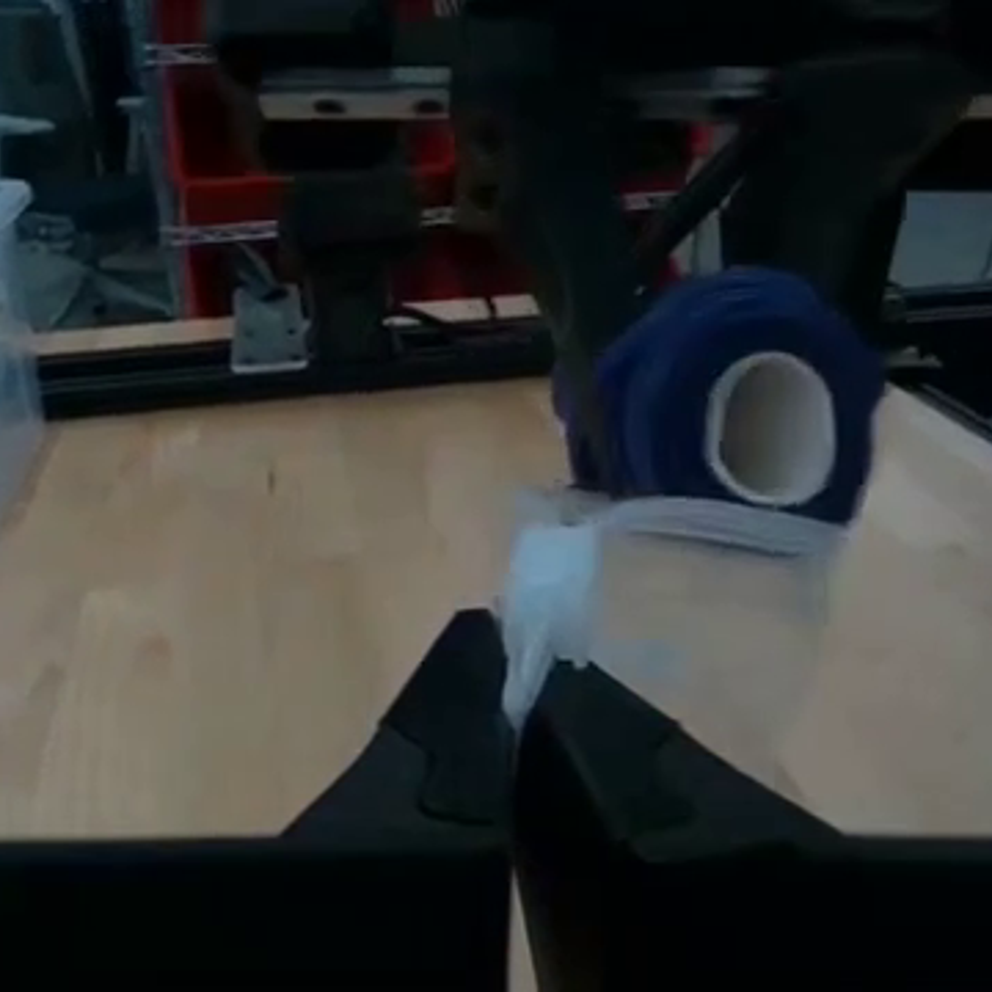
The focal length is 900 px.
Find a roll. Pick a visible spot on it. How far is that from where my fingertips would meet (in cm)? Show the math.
Where the fingertips would meet: pixel (510, 659), depth ≈ 11.0 cm
Roll: pixel (742, 376), depth ≈ 12.8 cm
Forward = object depth - fingertip depth = 12.8 - 11.0 = 1.8 cm
Right of the fingertips ≈ 3.5 cm
Down from the fingertips ≈ -3.7 cm
Total distance = sqrt(forward^2 + right^2 + down^2) = sqrt(1.8^2 + 3.5^2 + (-3.7)^2) = 5.4 cm
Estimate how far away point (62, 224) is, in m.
2.879
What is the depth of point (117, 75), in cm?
301.0
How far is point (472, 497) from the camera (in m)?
0.472
